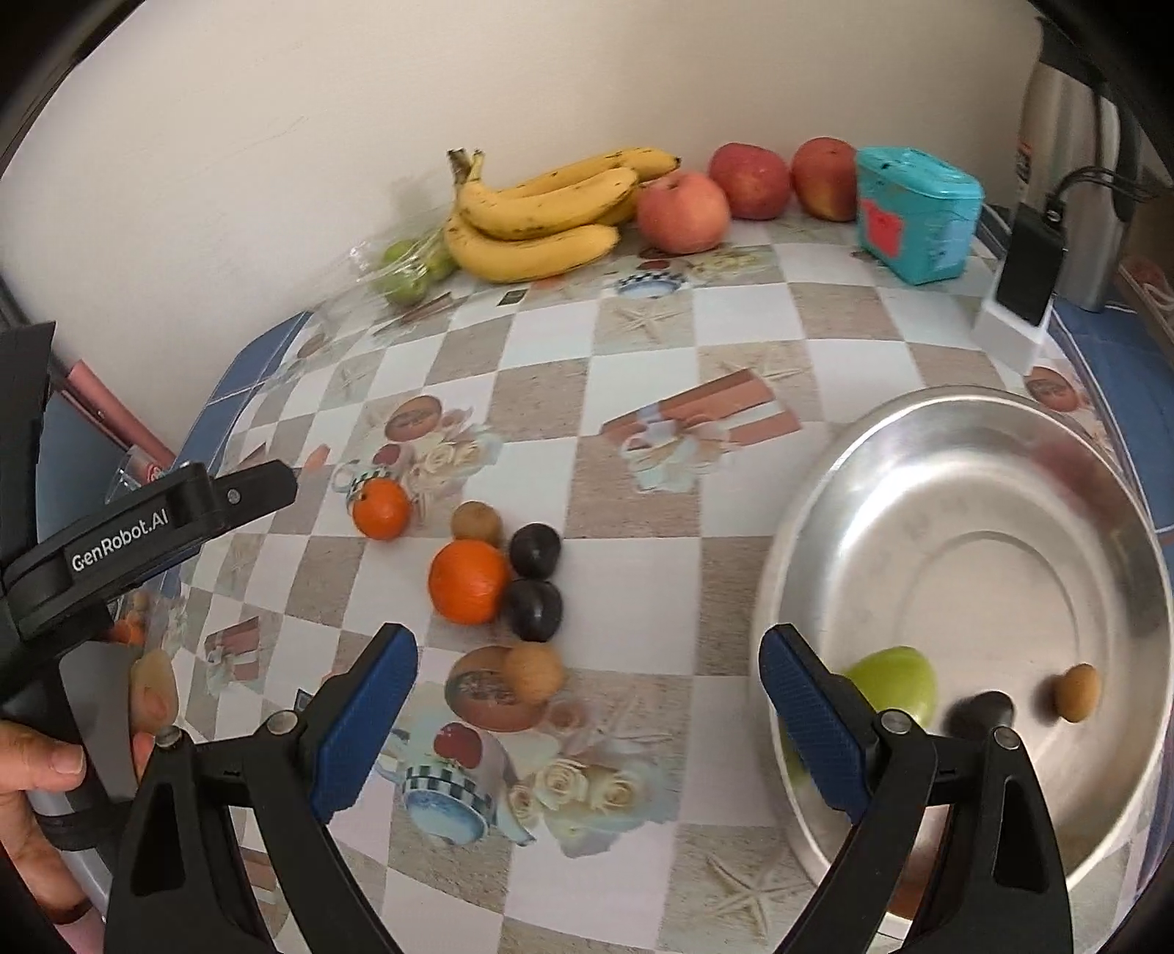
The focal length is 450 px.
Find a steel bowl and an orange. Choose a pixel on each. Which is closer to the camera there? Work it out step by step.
Steel bowl: pixel (963, 528), depth ≈ 15.6 cm
Orange: pixel (470, 571), depth ≈ 19.1 cm
Comparison: 15.6 < 19.1
Closer: steel bowl
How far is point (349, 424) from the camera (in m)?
0.338
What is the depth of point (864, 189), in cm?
21.6
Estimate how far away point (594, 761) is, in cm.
16.5
